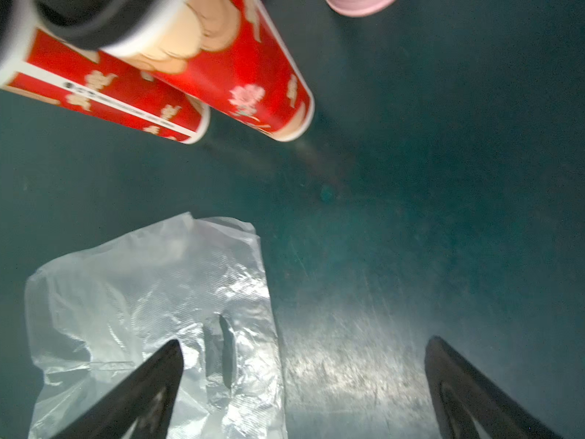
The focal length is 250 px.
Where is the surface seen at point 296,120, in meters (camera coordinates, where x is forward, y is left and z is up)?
(0.224, -0.004, 0.084)

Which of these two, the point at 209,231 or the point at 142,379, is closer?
the point at 142,379

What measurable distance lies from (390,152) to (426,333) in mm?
143

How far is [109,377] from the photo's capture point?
34.5 cm

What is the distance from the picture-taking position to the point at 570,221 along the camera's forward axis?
0.17 meters

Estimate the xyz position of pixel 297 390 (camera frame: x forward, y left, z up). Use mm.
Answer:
(238, -6, -152)

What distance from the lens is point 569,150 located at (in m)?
0.17

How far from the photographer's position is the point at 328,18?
24.4cm

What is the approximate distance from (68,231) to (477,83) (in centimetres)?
56.0

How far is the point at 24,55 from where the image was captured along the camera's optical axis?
156 millimetres

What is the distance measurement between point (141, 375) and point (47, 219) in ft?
1.67

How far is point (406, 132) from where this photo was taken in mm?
210

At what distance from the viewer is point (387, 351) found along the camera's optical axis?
208 millimetres

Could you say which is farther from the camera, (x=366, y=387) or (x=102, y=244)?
(x=102, y=244)

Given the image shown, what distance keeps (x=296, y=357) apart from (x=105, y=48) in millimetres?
249

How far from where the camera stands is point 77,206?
0.40 metres

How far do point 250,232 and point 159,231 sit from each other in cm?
13.8

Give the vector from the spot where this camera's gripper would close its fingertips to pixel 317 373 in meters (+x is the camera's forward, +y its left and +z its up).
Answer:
(0.134, -0.020, -0.084)

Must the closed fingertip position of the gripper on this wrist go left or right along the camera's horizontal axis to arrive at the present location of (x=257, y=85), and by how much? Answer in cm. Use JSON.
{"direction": "left", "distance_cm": 2.6}

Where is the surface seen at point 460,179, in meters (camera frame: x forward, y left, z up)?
(0.192, -0.134, 0.030)

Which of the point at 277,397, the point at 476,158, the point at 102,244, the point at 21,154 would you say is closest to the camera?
the point at 476,158

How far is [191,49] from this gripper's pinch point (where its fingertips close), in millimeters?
140

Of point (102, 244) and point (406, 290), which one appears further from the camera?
point (102, 244)

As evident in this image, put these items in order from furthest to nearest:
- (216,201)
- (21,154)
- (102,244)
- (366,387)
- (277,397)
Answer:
(21,154) → (102,244) → (216,201) → (277,397) → (366,387)

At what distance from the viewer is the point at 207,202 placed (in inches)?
11.59

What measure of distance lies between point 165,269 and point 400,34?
0.35m

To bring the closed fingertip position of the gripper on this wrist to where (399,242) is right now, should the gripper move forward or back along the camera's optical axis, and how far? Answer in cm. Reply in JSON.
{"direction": "forward", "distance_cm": 11.2}
